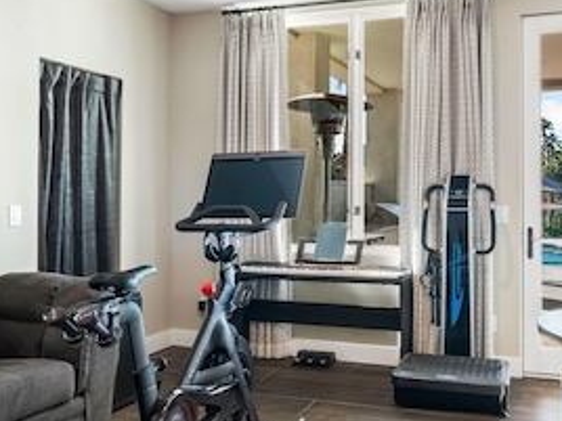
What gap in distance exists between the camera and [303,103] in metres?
4.61

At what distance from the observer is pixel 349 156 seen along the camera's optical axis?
4552mm

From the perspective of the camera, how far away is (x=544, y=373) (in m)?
3.88

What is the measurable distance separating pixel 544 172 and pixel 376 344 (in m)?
1.80

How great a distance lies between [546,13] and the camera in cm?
380

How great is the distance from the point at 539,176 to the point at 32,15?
11.5ft

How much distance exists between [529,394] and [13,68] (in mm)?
3811

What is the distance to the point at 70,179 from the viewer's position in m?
4.27

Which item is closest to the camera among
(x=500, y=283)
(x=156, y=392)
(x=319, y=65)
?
(x=156, y=392)

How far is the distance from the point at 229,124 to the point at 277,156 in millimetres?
1925

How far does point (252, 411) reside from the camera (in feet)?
10.1

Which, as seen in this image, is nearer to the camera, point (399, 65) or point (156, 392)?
point (156, 392)

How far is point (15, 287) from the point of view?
3.33m

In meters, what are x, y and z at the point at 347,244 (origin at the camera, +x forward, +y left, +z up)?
(4.52, -0.55, -0.26)

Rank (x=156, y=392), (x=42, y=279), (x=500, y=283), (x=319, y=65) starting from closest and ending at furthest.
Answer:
(x=156, y=392) → (x=42, y=279) → (x=500, y=283) → (x=319, y=65)

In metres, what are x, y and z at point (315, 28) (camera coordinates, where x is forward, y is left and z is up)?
(4.72, -0.31, 1.49)

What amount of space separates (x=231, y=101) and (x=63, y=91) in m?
1.19

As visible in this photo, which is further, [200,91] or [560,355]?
[200,91]

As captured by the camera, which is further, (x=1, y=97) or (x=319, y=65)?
(x=319, y=65)

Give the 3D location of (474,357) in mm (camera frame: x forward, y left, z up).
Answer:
(3801, -1334, -996)

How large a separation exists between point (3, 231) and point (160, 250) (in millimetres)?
1450

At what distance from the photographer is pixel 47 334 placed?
318 cm

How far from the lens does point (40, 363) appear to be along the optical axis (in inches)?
119
